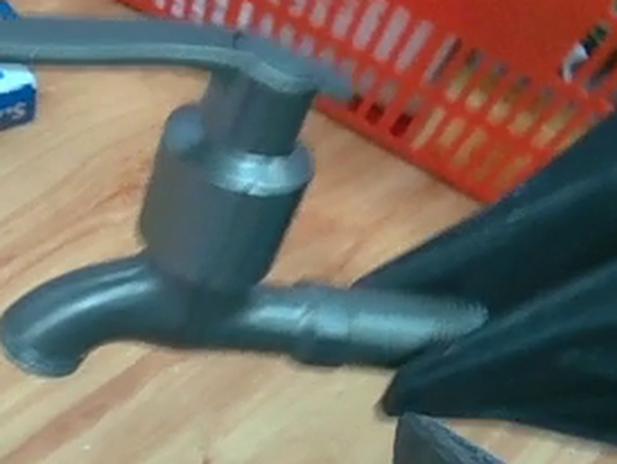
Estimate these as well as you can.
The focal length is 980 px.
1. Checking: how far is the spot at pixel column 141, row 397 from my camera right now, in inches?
It's 19.7 in away.
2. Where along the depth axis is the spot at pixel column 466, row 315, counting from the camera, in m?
I'd say 0.232 m.
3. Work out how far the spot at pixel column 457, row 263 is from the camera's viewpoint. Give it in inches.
Estimated at 9.0 in.
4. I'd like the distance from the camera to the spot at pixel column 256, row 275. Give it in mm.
191 mm.
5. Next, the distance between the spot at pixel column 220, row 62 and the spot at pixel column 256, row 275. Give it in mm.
Looks like 43 mm.
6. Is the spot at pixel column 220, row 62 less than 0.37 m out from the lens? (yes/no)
yes
